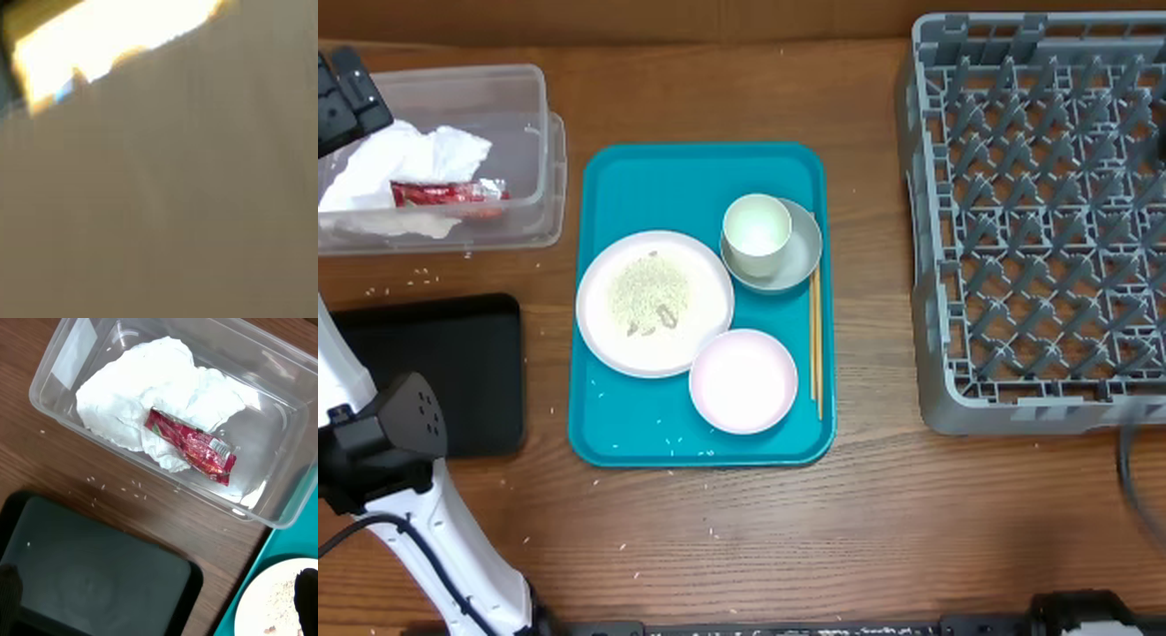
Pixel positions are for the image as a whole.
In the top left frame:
<question>What depth would a depth sensor at the camera report for the surface at (13, 126), in inches?</question>
<answer>About 27.1 in</answer>
<question>what depth is the surface at (79, 23) at
Give it in inches.</question>
<answer>About 102.9 in</answer>
<question>Straight-line distance, the surface at (41, 77) to the surface at (57, 247), in inches?</question>
<answer>About 83.7 in</answer>
<question>How much farther into the scene does the surface at (57, 247) lie than the surface at (234, 28), in inches?</question>
<answer>About 4.1 in</answer>
<question>Please verify whether the lens is less than 80 in from the surface at (41, 77). True or false?</question>
<answer>False</answer>
<question>How far does the camera sit from the surface at (40, 160), in inches?</question>
<answer>About 26.7 in</answer>
<question>What's the distance from my viewpoint to the surface at (109, 111), in inches?</question>
<answer>About 25.0 in</answer>
<question>Kindly provide the distance between the surface at (234, 28) and the surface at (79, 23). Give it in inches.</question>
<answer>About 83.8 in</answer>
